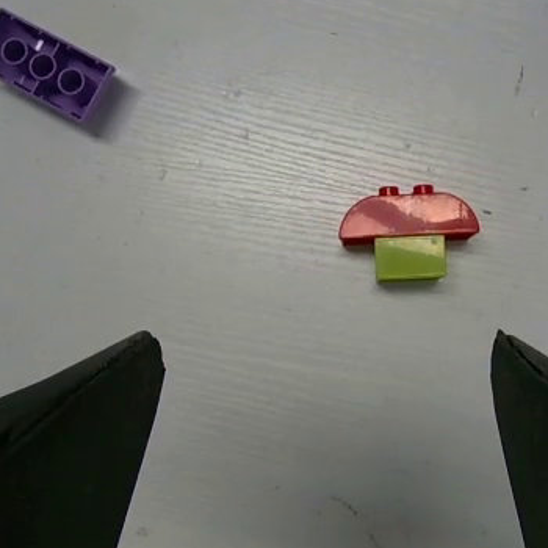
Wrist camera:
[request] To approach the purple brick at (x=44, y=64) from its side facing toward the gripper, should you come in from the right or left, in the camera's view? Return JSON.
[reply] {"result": "right"}
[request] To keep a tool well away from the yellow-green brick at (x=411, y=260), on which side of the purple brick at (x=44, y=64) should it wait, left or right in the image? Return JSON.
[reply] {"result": "left"}
